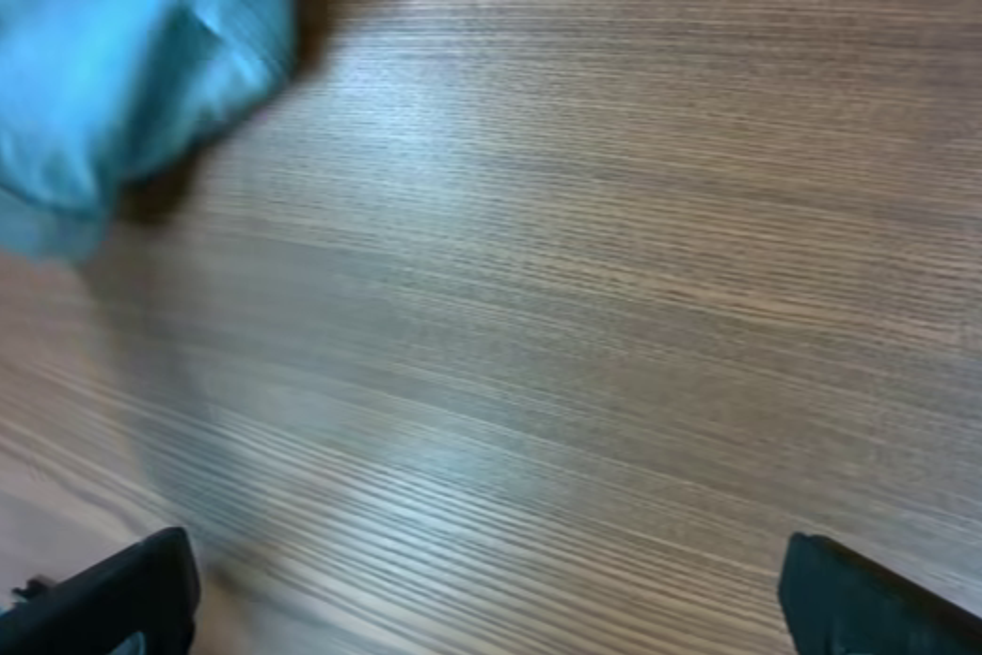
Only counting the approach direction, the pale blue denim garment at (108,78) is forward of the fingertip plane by 27.4 centimetres.
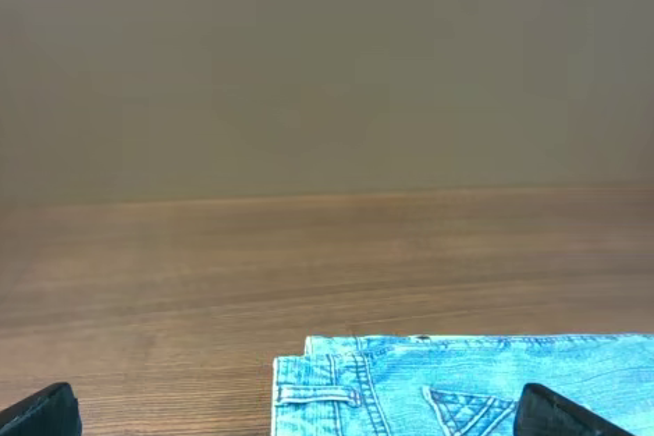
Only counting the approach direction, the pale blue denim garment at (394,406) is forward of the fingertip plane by 13.3 centimetres.
